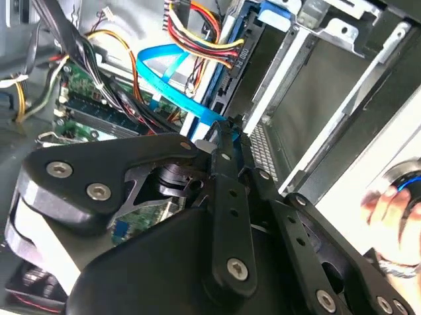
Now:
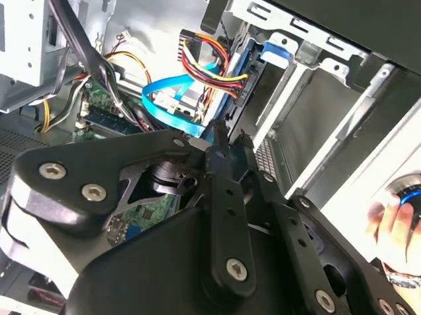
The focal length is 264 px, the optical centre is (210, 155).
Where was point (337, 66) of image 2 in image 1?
[345, 28]
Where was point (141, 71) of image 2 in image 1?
[125, 52]
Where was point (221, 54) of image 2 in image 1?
[212, 26]
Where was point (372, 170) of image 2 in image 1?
[369, 156]
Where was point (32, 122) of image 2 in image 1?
[5, 111]
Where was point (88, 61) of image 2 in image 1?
[61, 33]
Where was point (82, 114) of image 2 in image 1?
[61, 101]
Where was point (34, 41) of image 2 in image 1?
out of view
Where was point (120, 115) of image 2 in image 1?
[104, 101]
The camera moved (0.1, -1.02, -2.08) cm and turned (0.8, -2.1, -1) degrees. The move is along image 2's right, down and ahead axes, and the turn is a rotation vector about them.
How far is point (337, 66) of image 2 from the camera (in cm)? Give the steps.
In image 1: (345, 28)
Lens distortion: small
With the camera's turn undone = (345, 28) rotated by (-0.8, 2.1, 1) degrees = (359, 33)
Disparity in y = 33 - 66 = -33 px
Pixels from centre = 33 - 155 = -122 px
Depth = (focal length · move down - pixels from centre · move ahead) / disparity = (264 · (-1.02) - (-122) · (-2.08)) / (-33) = (-269.28 - 253.76) / (-33) = -523.04 / (-33) = 15.8 cm
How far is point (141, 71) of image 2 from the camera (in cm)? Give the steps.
In image 1: (125, 52)
Lens distortion: small
With the camera's turn undone = (125, 52) rotated by (-0.8, 2.1, 1) degrees = (138, 56)
Disparity in y = 56 - 71 = -15 px
Pixels from centre = 56 - 155 = -99 px
Depth = (focal length · move down - pixels from centre · move ahead) / disparity = (264 · (-1.02) - (-99) · (-2.08)) / (-15) = (-269.28 - 205.92) / (-15) = -475.2 / (-15) = 31.7 cm
